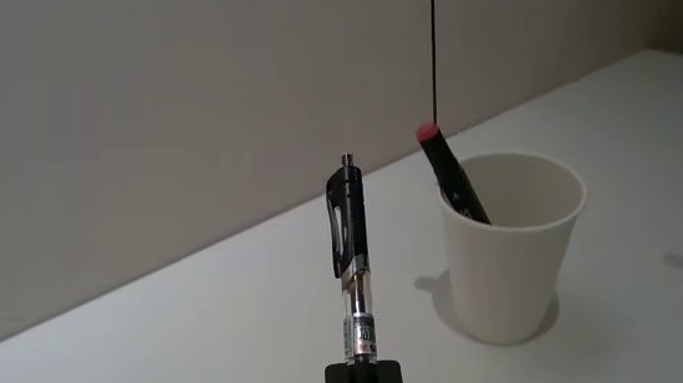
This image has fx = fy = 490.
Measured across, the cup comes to 2.9 in.
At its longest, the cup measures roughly 5.2 in.
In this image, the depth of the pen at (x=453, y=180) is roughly 11.8 in.
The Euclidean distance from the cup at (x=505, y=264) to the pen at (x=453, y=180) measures 2.3 in.
